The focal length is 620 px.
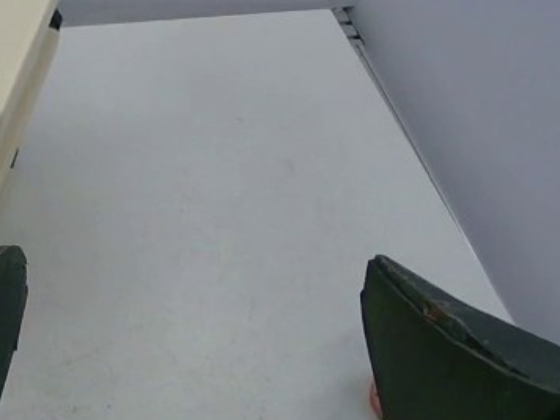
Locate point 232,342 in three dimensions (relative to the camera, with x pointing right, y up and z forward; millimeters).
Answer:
(-52, -140, 659)

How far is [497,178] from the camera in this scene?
92.5 centimetres

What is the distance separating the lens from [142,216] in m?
0.667

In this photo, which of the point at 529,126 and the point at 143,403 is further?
the point at 529,126

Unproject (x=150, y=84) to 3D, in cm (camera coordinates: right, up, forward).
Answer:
(-16.2, 15.7, 75.8)

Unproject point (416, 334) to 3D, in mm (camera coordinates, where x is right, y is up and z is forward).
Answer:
(24, -22, 114)

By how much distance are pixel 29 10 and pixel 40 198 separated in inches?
18.15

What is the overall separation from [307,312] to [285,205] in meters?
0.138

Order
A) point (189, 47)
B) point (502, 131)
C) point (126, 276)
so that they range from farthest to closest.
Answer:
point (502, 131) > point (189, 47) > point (126, 276)

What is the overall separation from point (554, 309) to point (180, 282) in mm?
543

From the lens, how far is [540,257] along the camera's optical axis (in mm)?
898

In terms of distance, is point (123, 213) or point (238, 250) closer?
point (123, 213)

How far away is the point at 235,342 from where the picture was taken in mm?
661

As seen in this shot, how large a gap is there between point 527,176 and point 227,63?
1.450 feet

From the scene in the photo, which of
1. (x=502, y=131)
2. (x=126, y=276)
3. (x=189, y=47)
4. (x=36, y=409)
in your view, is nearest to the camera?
(x=36, y=409)

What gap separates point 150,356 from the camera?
0.605 metres

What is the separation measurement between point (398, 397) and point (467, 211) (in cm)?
88.8

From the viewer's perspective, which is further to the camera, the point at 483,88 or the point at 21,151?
the point at 483,88

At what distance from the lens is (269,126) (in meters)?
0.829

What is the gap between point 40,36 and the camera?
7.57 inches

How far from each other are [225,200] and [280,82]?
0.231 m

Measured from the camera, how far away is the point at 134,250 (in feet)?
2.116

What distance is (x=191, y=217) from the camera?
0.701m
